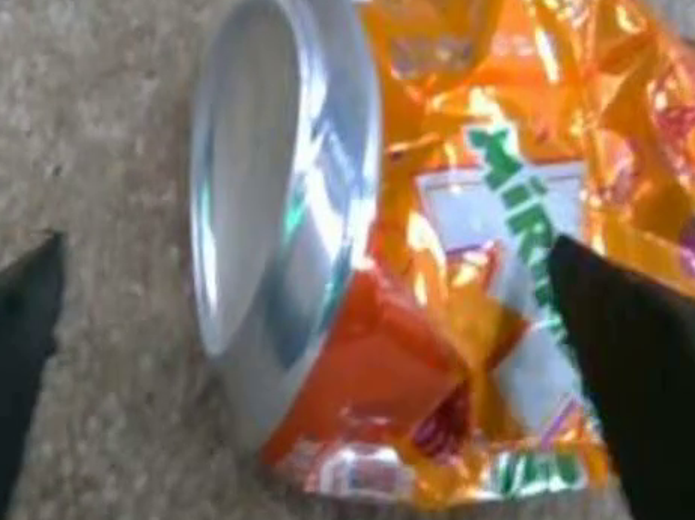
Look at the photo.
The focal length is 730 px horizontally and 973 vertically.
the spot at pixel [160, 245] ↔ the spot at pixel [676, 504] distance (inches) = 4
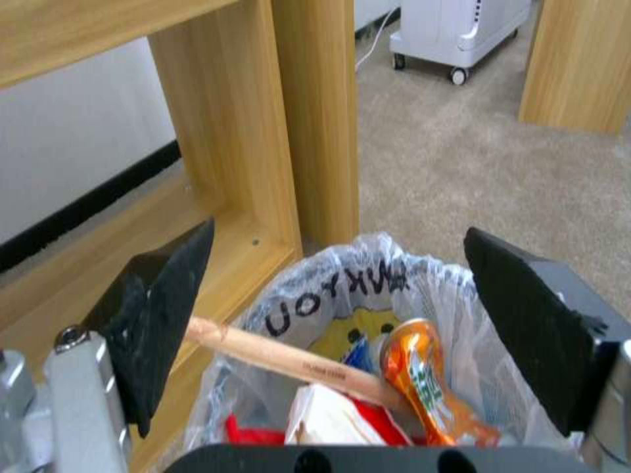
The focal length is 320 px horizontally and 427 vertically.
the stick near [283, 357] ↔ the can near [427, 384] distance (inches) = 5
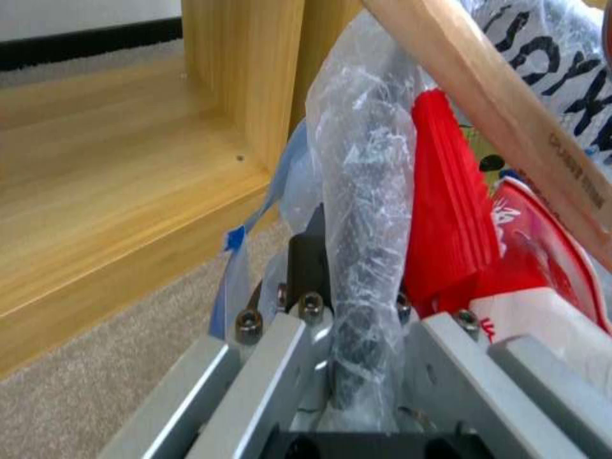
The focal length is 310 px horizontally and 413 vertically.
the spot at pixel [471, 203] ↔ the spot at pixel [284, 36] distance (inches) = 17
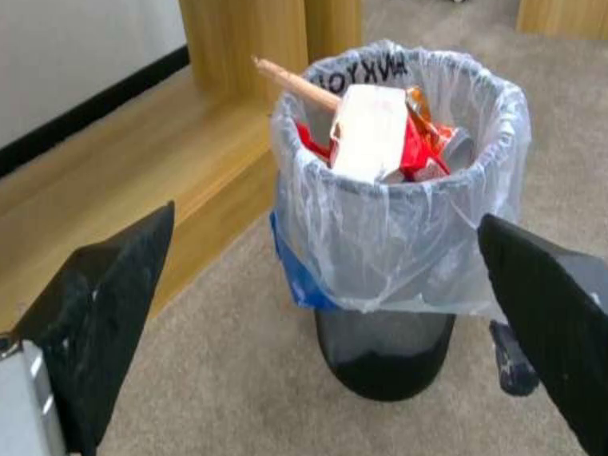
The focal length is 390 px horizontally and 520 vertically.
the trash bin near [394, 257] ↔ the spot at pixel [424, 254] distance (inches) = 1
